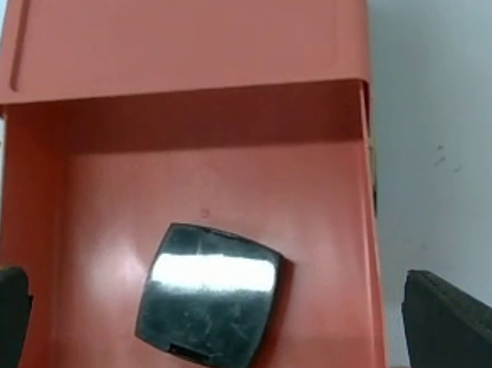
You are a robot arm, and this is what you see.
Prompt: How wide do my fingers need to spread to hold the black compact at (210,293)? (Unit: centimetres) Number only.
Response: 6.5

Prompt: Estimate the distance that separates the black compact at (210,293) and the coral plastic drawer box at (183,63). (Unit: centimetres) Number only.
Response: 11.3

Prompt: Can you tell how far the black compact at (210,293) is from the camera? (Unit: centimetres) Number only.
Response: 32.9

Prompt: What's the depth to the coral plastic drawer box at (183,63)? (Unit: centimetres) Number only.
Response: 31.1

